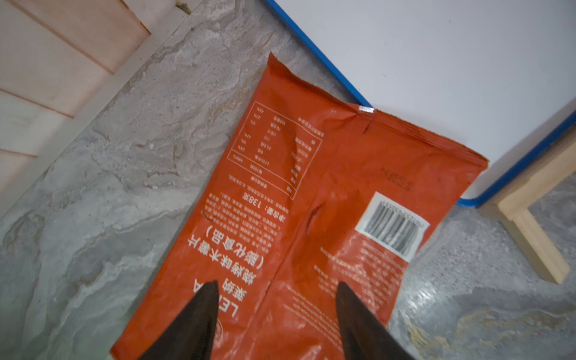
Input: Would moving the gripper 5 centimetres in its pointing direction leave it still before the orange-red chips bag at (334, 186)? Return a boolean.
Output: true
Input: do i go right to grab the orange-red chips bag? Return a boolean.
Output: true
Input: How big is the sideways gap from the hand to the smooth whiteboard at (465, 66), and which way (cm)? Number only. Positive means right.
Output: 15.9
Input: What's the camera's distance to the smooth whiteboard (cm)? Number only.
Output: 17.1
Input: For the gripper to line up with the orange-red chips bag, what vertical move in the gripper frame is needed (cm)? Number only. Use signs: + is down.
Output: -0.8
